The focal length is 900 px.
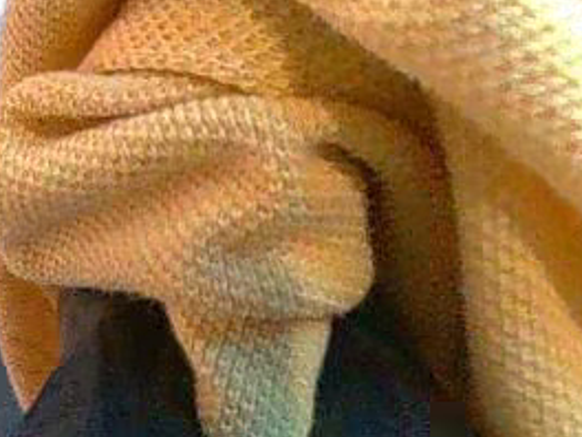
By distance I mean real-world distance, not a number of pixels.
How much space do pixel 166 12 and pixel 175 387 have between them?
0.091 feet

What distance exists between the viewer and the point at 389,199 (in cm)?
7.3

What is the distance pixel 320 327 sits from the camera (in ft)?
0.23

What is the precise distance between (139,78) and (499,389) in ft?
0.12

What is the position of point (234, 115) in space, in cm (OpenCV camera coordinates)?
(-0.4, -0.7, 6.3)

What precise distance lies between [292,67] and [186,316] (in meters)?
0.02

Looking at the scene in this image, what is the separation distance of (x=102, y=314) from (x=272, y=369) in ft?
0.05

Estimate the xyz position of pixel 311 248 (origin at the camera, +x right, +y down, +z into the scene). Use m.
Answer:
(0.001, 0.002, 0.066)

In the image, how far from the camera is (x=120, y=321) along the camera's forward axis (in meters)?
0.07

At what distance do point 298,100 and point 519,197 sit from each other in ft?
0.06

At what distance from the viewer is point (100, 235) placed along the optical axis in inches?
2.63

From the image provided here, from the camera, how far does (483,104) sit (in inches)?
2.43

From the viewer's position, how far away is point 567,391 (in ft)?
0.23

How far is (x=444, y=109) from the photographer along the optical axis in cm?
6.7

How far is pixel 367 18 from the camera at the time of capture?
0.202 ft

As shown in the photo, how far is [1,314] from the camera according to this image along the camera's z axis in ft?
0.29

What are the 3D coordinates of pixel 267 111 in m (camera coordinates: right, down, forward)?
(-0.002, -0.008, 0.063)
